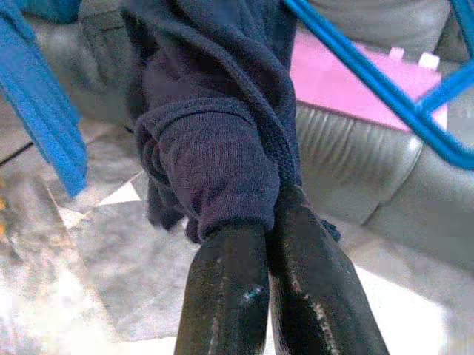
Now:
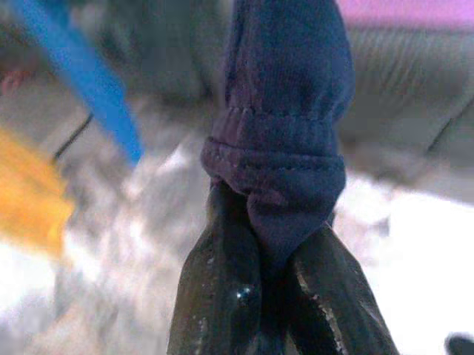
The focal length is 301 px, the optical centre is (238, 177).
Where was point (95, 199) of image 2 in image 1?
[24, 223]
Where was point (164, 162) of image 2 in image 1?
[108, 195]
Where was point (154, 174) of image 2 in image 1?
[95, 207]
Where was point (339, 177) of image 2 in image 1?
on the gripper
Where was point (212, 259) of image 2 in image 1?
on the gripper
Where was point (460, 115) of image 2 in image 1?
[389, 200]
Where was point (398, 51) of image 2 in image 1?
[339, 136]
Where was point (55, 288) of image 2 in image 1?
out of view
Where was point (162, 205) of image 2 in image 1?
[96, 242]
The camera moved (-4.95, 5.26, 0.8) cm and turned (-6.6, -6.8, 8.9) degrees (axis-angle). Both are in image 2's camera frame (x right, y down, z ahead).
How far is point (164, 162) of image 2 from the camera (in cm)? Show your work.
Same point in image 1: (108, 195)
Lens distortion: small
With the camera's turn undone = (108, 195) rotated by (6.6, 6.8, -8.9) degrees = (150, 177)
Disparity in y = 177 - 162 = 15 px
Pixels from centre = 177 - 177 = 0 px
Depth = (focal length * move down - pixels from centre * move ahead) / disparity = (301 * 5.26 - 0 * 0.8) / 15 = (1583.26 - 0) / 15 = 1583.26 / 15 = 105.6 cm
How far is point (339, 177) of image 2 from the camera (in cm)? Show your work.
Same point in image 1: it moves with the camera, so can't triangulate
Estimated depth ≈ 6.7 cm
